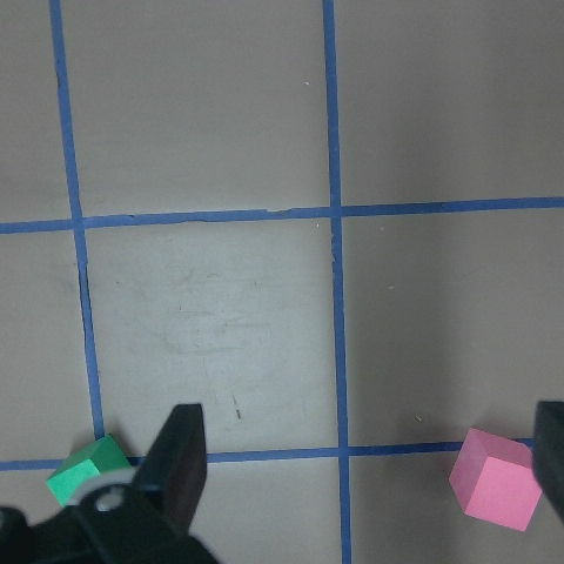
side-to-side offset of the pink cube at pixel x=494, y=477 from fingertips -> Roughly 128 mm right for the pink cube at pixel x=494, y=477.
distance camera the green cube at pixel x=84, y=470 -> That's 490 mm.
Should the end effector go left or right so it's aligned with the green cube at pixel x=84, y=470? -> Confirmed: left.
How much more forward travel do the fingers need to be level with the pink cube at pixel x=494, y=477? -> Roughly 295 mm.
Along the gripper frame's vertical axis, how far is the pink cube at pixel x=494, y=477 from where the gripper points? -> Offset is 201 mm down.
